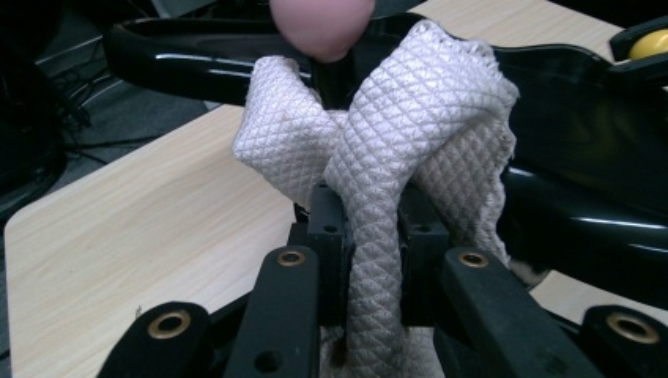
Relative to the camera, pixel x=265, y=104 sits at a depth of 12.1 centimeters.
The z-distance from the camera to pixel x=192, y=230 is 36.3 centimeters.
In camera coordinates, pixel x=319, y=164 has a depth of 12.0 centimeters.
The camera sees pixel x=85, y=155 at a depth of 140.5 centimeters.
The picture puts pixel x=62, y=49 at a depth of 171.8 centimeters.
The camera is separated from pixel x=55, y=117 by 148.8 centimeters.
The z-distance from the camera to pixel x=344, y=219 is 8.8 centimeters.
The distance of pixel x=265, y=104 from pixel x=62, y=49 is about 220.0 centimeters.
